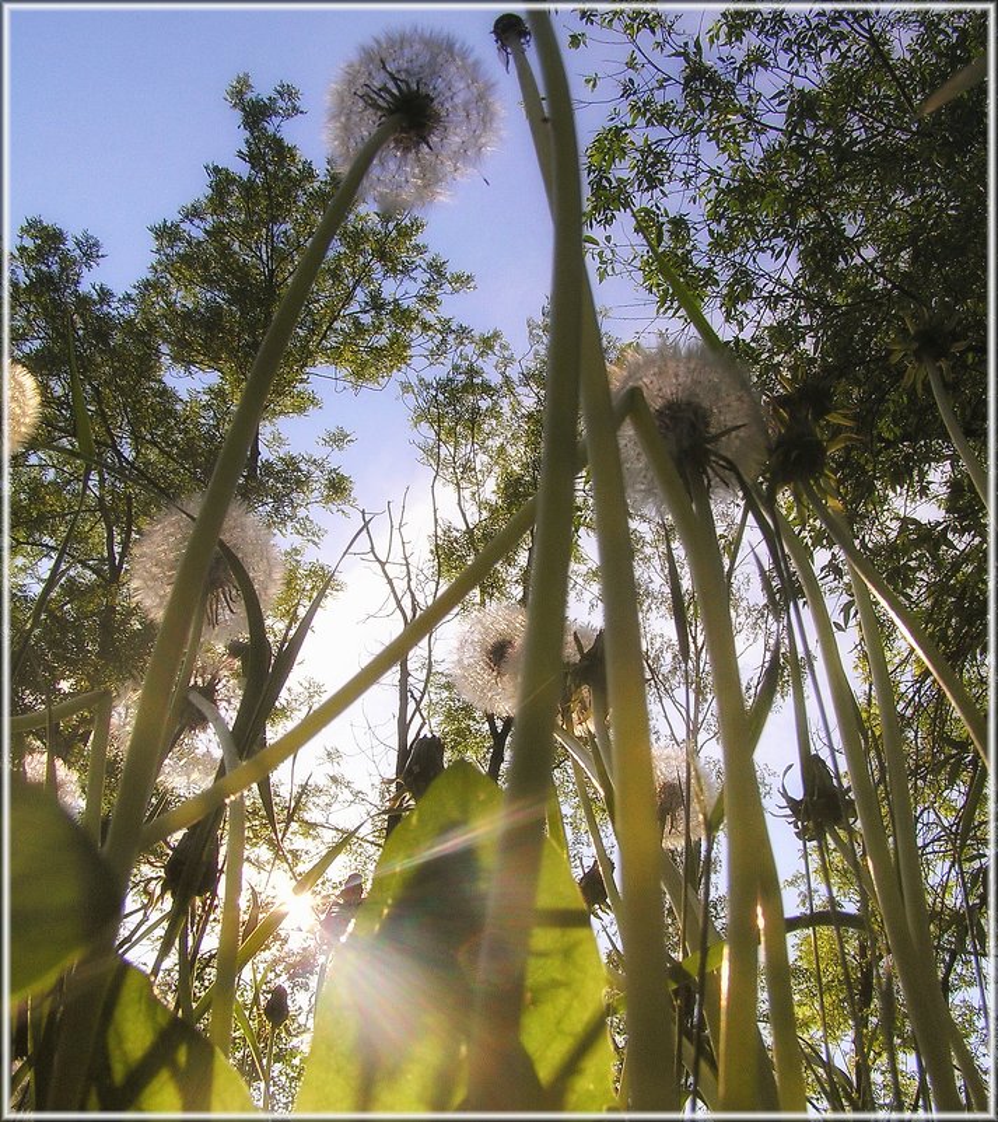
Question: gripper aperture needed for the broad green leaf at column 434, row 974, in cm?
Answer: 5.8 cm

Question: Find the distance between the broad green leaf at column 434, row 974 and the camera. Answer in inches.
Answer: 6.7 in

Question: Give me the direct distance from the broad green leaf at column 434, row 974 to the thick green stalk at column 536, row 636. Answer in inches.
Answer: 2.3 in

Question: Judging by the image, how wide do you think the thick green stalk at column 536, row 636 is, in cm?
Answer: 0.6 cm

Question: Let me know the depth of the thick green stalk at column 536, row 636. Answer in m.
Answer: 0.174 m

